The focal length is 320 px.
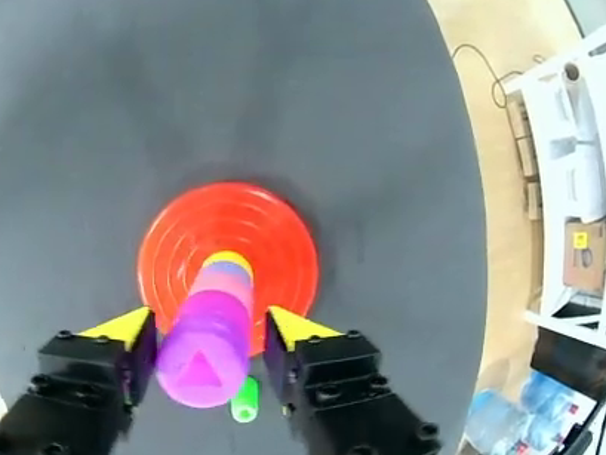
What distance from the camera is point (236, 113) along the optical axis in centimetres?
29.1

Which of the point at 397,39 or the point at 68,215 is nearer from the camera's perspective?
the point at 68,215

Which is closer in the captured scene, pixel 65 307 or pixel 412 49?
pixel 65 307

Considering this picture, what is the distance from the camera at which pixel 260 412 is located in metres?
0.307

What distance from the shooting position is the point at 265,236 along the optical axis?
10.99 inches

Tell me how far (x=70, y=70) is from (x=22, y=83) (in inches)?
3.05

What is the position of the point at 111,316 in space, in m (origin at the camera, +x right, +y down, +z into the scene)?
(-0.193, 0.099, 0.275)

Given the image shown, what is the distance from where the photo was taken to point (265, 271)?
279 millimetres

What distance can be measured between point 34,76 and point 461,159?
531mm

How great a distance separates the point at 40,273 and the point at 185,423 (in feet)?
0.792

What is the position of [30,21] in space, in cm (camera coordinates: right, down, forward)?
(-35.1, -28.4, 23.2)

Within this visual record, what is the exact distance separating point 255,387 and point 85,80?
386mm

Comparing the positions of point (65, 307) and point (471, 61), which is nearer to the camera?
point (65, 307)

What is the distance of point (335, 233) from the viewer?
1.025 ft

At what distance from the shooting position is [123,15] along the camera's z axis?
0.859 feet

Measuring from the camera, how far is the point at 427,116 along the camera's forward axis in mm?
327

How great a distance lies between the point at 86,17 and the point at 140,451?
1.839 feet

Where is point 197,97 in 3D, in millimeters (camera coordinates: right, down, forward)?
(-102, -132, 284)

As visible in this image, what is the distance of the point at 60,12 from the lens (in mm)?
242

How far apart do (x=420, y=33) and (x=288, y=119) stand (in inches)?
8.62

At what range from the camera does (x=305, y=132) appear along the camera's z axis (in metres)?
0.304
